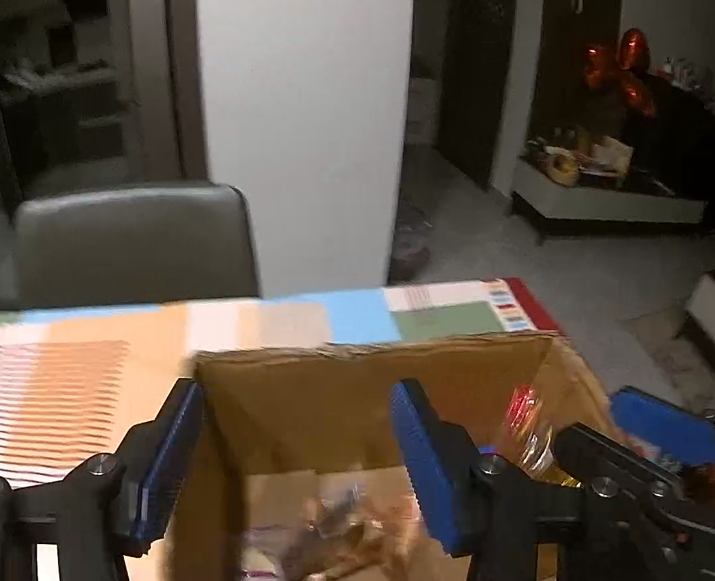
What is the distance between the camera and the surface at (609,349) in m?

1.52

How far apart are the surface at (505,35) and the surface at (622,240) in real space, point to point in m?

1.55

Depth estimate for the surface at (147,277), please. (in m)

0.49

